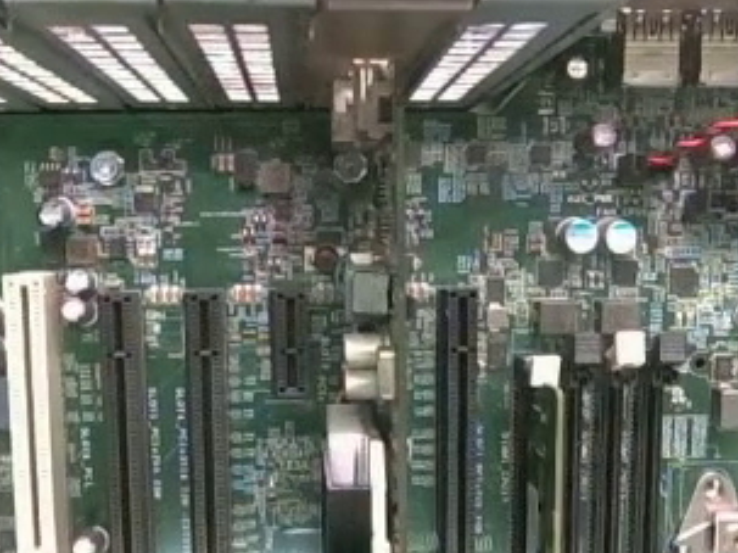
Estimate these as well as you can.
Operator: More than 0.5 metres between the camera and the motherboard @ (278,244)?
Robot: Nope.
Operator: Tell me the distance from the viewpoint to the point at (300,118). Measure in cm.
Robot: The depth is 23.4 centimetres.
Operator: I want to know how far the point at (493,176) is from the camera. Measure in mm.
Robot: Around 238 millimetres.
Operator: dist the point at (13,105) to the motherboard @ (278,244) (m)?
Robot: About 0.069 metres, straight-line.
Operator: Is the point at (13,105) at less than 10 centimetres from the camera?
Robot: Nope.
